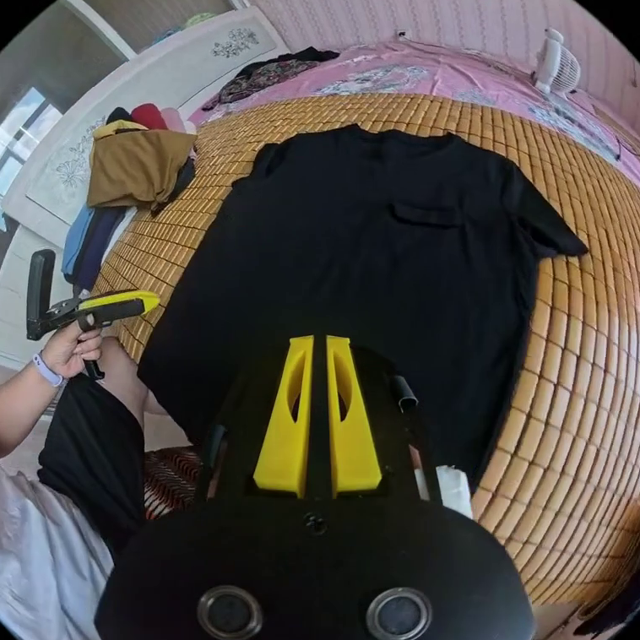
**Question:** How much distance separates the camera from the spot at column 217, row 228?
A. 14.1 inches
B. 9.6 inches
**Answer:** A. 14.1 inches

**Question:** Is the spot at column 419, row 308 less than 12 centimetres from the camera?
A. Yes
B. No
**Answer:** B. No

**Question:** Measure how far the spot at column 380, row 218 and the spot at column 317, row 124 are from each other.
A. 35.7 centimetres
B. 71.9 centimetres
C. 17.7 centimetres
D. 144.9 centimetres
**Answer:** A. 35.7 centimetres

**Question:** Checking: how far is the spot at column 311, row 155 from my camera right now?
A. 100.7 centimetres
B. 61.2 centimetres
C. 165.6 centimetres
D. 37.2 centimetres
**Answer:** D. 37.2 centimetres

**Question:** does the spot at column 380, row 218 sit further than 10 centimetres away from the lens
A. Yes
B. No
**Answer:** A. Yes

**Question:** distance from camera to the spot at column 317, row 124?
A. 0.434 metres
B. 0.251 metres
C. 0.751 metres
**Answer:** A. 0.434 metres

